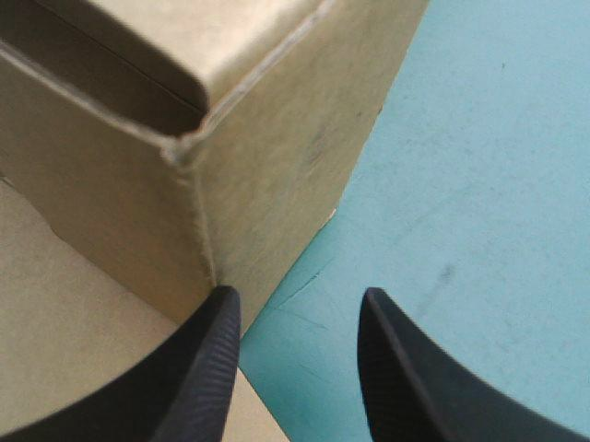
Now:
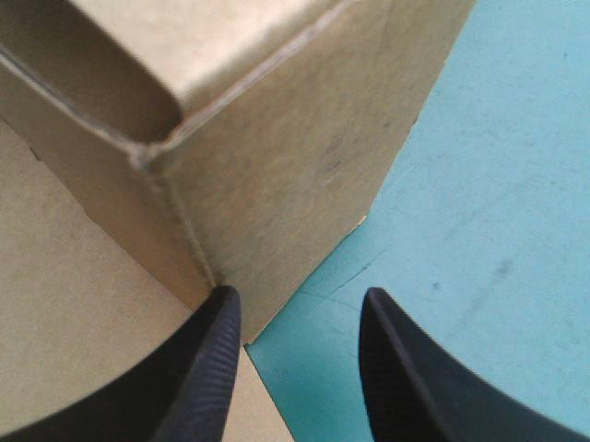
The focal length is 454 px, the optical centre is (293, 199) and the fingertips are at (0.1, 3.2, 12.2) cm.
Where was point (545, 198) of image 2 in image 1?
[485, 204]
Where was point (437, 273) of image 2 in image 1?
[384, 278]
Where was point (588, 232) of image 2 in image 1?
[525, 235]
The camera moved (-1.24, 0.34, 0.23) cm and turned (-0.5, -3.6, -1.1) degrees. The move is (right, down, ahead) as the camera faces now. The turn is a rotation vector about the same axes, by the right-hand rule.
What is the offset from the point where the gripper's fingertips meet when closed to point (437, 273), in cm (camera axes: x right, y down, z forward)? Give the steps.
In image 1: (384, 278)
Lens distortion: small
Without the rotation = (384, 278) rotated by (0.5, 3.6, 1.1) degrees = (412, 277)
Shift in x = 412 - 437 = -25 px
Pixels from centre = 412 - 293 = 119 px
Depth = (focal length * move right - pixels from centre * move ahead) / shift = (454 * (-1.24) - 119 * 0.23) / (-25) = (-562.96 - 27.37) / (-25) = -590.33 / (-25) = 23.6 cm
Right of the camera = (x - centre x) * depth / focal length = (437 - 293) * 23.6 / 454 = 7.5 cm
Down from the camera = (y - centre y) * depth / focal length = (273 - 199) * 23.6 / 454 = 3.8 cm
Offset = (right, down, depth) - fingertips = (7.5, 3.8, 23.6) - (0.1, 3.2, 12.2) = (7.4, 0.6, 11.4) cm
Between the fingers? no
